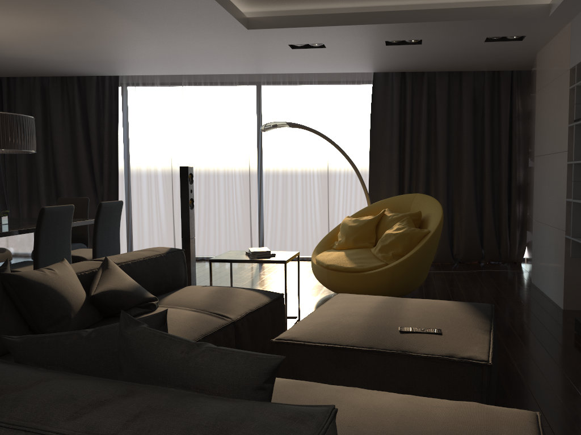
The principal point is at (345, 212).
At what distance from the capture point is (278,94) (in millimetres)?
6837

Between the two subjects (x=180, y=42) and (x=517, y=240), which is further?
(x=517, y=240)

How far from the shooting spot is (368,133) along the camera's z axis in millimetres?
6899

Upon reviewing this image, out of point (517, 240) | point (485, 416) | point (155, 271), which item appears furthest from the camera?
point (517, 240)

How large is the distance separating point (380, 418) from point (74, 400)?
884 millimetres

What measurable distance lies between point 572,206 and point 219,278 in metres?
3.84

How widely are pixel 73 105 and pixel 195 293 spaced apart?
16.2 feet

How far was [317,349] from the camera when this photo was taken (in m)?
2.39

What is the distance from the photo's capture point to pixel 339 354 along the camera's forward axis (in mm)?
2355

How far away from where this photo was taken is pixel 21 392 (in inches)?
45.4

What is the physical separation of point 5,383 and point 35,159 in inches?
261

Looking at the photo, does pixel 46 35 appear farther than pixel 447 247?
No

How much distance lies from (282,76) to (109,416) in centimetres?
628

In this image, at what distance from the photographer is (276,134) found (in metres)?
6.89

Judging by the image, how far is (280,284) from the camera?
5482 mm

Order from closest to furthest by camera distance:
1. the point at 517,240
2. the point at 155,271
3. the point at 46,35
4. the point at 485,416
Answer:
the point at 485,416
the point at 155,271
the point at 46,35
the point at 517,240

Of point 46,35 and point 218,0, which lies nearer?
point 218,0

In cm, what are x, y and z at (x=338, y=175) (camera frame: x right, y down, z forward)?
(-10, -52, 689)

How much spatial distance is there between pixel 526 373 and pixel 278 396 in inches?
73.3

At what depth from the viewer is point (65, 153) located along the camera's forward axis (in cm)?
687

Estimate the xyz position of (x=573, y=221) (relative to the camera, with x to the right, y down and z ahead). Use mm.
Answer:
(1917, 77, 4186)

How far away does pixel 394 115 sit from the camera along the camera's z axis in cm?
644

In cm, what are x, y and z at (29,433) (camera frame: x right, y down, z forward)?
(-66, 46, 104)
